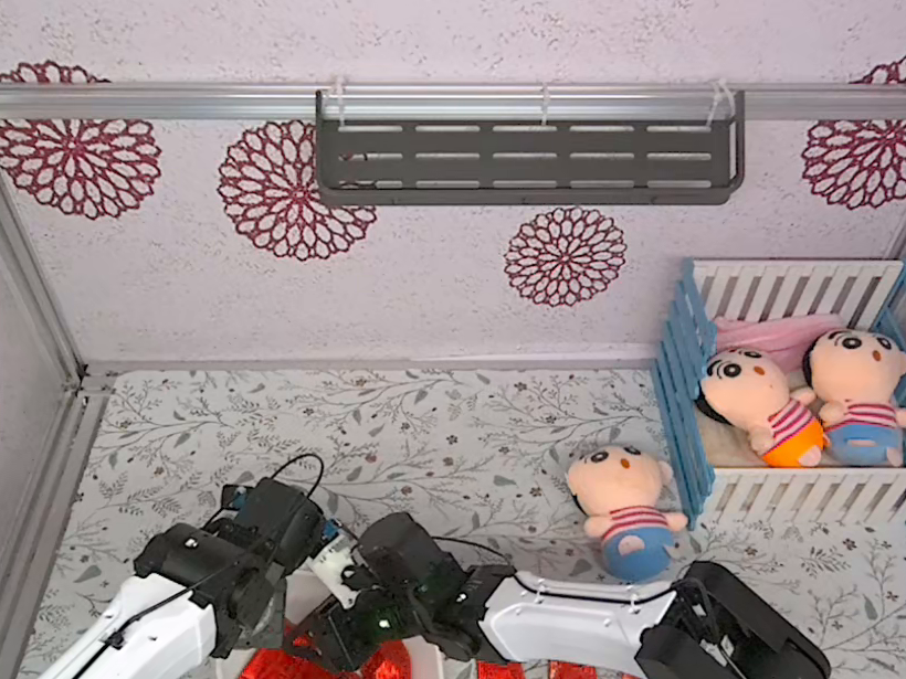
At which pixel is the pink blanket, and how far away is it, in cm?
(790, 340), 112.2 cm
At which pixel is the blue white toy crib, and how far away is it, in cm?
(790, 393), 104.7 cm
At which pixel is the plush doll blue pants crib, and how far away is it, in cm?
(860, 373), 101.7 cm
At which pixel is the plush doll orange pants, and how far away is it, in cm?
(748, 388), 102.8 cm
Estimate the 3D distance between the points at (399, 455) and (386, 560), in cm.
40.1
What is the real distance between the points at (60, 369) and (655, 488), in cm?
88.5
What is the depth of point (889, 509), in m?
1.040
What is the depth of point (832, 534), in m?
1.052
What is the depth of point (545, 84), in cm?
95.2
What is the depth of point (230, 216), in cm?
108.7
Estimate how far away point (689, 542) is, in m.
1.044
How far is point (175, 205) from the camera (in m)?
1.071
